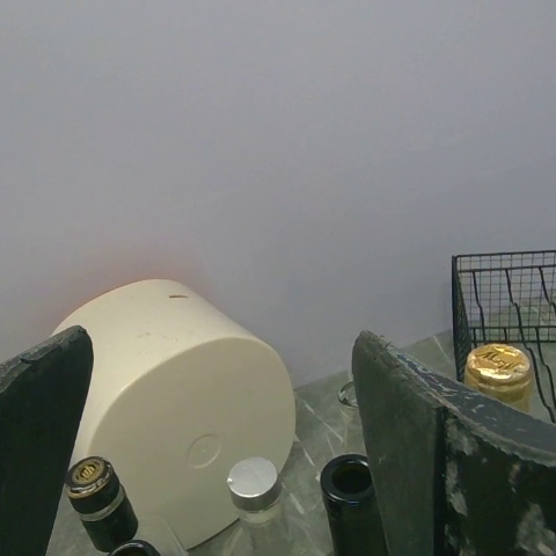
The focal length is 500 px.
- Tapping the silver cap at (254,477) on its left side as the camera sees it: will that move the silver cap at (254,477) away from the gold-capped bottle at (499,367)?
= no
- From the camera's view, the silver cap at (254,477) is not on which side of the gold-capped bottle at (499,367): left or right?
= right
- If a level laser beam moves downward across the image from its top, which of the silver cap at (254,477) or the gold-capped bottle at (499,367) does it cross first?
= the gold-capped bottle
- Ranking the objects by how close they appear to the image's bottom edge, closest first, does the silver cap at (254,477) rank above the gold-capped bottle at (499,367)?
= yes
